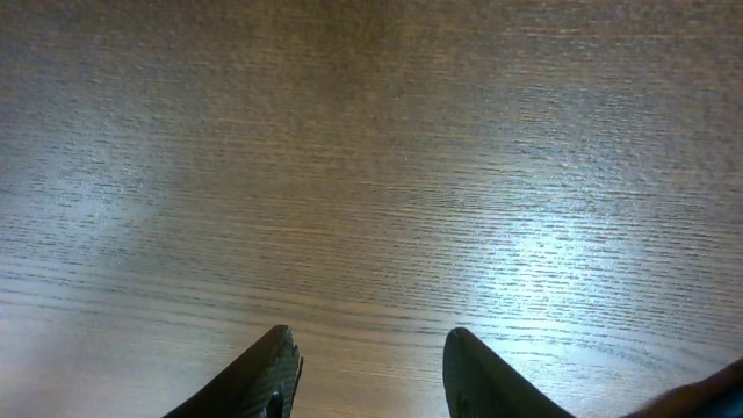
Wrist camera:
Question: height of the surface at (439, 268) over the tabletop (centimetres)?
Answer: 0.0

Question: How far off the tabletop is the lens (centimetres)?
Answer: 13.1

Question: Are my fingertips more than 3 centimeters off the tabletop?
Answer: yes

